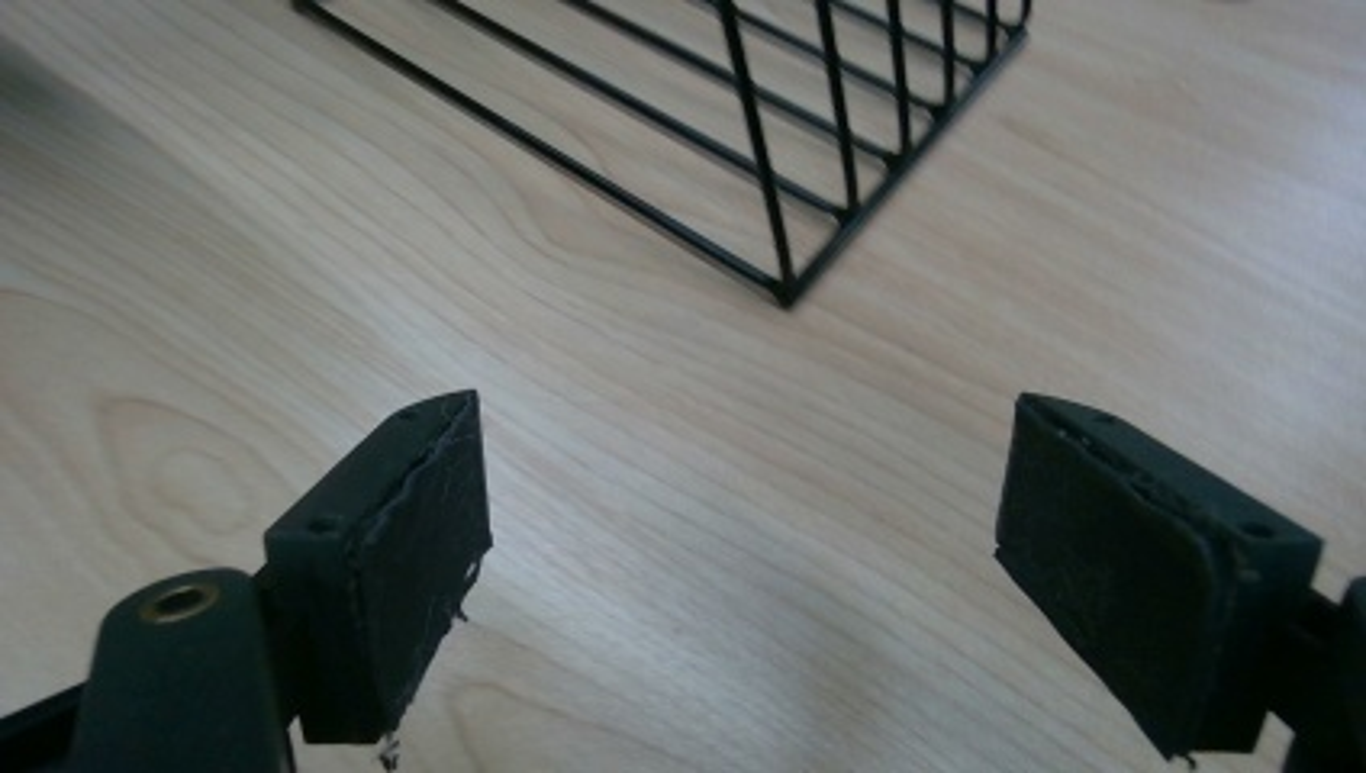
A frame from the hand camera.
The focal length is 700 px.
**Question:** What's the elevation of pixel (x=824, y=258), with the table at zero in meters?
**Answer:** 0.000 m

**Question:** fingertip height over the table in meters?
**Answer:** 0.039 m

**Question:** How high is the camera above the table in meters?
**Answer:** 0.137 m

